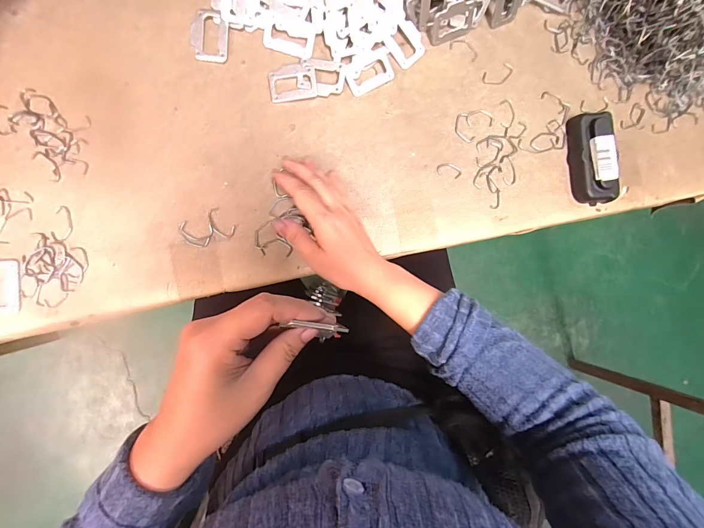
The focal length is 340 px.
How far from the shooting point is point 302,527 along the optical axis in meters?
0.16

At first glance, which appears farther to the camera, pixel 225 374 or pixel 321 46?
pixel 321 46

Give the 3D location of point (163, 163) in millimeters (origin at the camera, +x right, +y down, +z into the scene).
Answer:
(-197, -105, 360)

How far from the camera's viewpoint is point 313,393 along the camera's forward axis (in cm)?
34.0

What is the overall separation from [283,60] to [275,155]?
106 mm

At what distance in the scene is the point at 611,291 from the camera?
1.30m

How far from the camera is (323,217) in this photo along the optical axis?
0.32m

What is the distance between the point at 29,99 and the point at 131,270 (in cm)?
19.5

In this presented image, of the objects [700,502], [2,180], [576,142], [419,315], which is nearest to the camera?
[700,502]

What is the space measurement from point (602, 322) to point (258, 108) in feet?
4.82

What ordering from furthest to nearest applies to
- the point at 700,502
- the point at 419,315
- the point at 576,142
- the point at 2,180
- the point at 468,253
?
the point at 468,253 > the point at 576,142 > the point at 2,180 > the point at 419,315 > the point at 700,502

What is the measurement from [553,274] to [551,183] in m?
1.01

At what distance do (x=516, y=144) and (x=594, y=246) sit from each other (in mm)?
1133

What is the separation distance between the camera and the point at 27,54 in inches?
13.59

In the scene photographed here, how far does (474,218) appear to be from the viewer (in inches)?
15.96

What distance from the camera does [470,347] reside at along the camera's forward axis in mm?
283

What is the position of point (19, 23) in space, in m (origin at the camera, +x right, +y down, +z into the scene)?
(-0.333, -0.241, 0.344)

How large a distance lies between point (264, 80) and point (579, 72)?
1.255 feet

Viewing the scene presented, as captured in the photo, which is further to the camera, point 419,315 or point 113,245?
point 113,245

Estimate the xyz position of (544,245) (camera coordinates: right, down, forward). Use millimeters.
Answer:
(694, -68, 1242)

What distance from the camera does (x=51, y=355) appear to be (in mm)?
1037

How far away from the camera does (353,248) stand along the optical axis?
0.33 m
